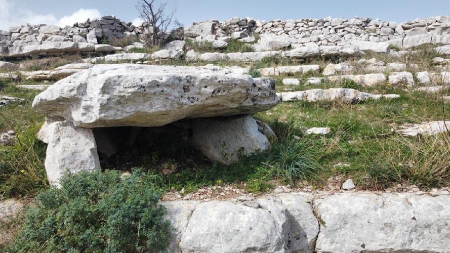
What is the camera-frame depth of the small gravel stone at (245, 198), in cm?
372.6
